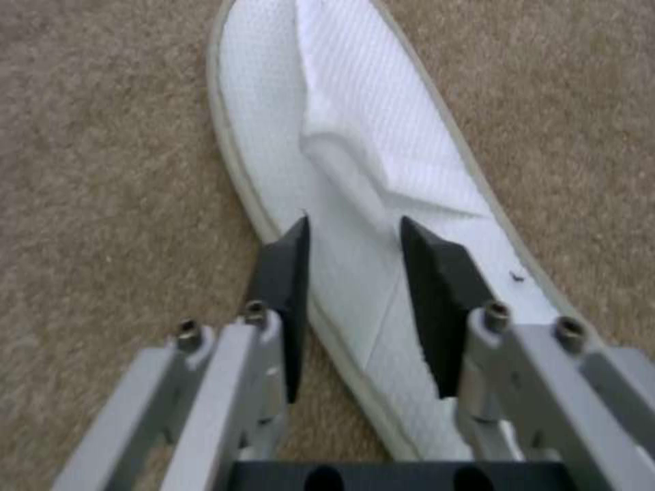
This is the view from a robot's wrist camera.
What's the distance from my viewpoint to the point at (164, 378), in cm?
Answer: 6.9 cm
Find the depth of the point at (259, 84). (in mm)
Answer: 175 mm
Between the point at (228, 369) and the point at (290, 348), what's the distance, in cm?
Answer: 2.4 cm
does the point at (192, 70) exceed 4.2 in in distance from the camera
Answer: Yes
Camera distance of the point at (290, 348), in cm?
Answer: 8.8 cm
